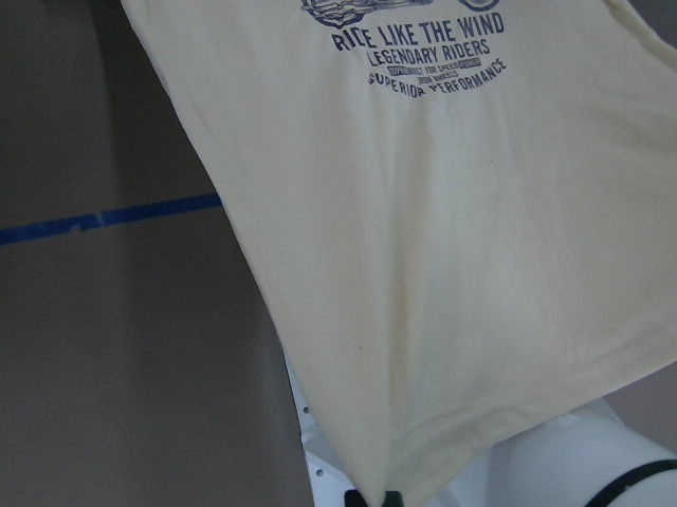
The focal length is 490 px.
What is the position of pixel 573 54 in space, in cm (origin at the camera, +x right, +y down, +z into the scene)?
(19.9, -17.1, 41.6)

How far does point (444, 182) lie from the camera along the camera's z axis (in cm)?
33.9

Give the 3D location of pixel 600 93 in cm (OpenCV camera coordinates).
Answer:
(22.0, -13.7, 41.3)

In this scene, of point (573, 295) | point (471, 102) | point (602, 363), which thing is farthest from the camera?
point (471, 102)

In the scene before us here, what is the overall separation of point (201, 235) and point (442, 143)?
18.4 centimetres

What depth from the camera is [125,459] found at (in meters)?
0.344

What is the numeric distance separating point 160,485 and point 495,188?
324 mm

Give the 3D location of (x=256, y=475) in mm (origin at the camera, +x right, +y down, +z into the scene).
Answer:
(-62, 165, 370)

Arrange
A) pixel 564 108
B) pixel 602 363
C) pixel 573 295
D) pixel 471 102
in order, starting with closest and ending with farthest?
pixel 602 363, pixel 573 295, pixel 471 102, pixel 564 108

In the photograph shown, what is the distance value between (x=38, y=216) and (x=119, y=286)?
0.225ft

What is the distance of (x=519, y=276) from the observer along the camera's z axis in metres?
0.338

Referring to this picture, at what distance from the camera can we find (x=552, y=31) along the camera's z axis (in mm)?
411

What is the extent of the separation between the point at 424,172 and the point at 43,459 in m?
0.322

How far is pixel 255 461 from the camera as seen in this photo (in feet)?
1.212

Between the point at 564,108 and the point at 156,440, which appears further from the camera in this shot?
the point at 564,108

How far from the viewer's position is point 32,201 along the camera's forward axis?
32.3 cm

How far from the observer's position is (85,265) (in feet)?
1.086

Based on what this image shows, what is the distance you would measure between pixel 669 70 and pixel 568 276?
235 mm

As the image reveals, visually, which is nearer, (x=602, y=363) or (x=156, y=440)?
(x=602, y=363)

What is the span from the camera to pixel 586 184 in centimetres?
38.6

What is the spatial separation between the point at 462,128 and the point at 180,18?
0.207 metres

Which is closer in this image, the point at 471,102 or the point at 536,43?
the point at 471,102

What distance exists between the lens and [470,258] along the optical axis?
1.075ft
